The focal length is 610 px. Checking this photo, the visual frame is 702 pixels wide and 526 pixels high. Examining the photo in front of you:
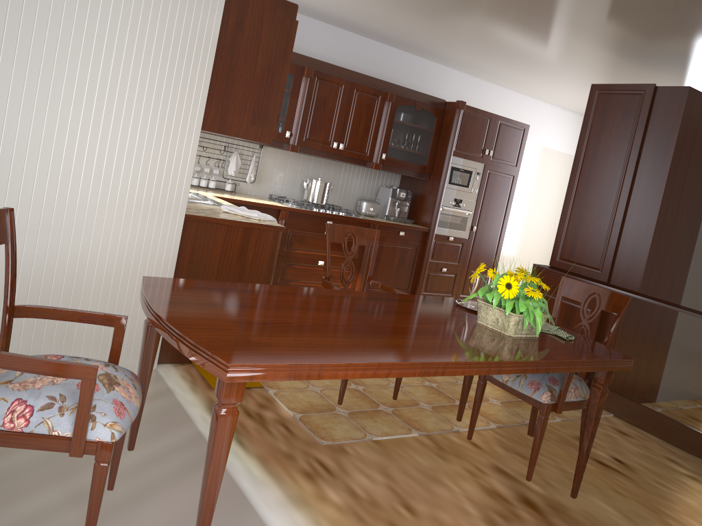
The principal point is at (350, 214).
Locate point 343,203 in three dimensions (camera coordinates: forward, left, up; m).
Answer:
(5.86, 0.08, 0.10)

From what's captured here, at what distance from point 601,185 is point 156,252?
3.10m

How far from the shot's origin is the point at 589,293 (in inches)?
104

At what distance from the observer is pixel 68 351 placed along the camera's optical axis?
2606mm

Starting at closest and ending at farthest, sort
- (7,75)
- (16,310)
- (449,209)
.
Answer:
(16,310)
(7,75)
(449,209)

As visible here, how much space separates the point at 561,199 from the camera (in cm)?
761

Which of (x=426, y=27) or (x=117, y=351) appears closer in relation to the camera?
(x=117, y=351)

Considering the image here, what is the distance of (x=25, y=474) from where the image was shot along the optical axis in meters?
2.04

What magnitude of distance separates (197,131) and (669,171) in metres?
3.02

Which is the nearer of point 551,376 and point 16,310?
point 16,310

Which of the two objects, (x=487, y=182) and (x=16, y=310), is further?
(x=487, y=182)

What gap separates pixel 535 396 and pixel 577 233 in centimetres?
244

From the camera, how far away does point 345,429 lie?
9.47 ft

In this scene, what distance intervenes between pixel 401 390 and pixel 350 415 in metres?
0.60

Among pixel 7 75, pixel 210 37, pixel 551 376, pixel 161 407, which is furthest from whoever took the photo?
pixel 210 37

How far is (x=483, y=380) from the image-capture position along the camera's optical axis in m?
2.54

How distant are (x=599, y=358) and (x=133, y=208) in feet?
6.68

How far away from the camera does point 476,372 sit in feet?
5.68

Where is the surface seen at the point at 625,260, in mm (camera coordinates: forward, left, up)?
(4149, -1880, -316)

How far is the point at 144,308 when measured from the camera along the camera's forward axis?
167 cm

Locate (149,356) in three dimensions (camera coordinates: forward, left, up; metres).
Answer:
(1.90, 0.63, -0.44)

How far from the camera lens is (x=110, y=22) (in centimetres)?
243

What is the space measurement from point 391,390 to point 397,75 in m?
3.41
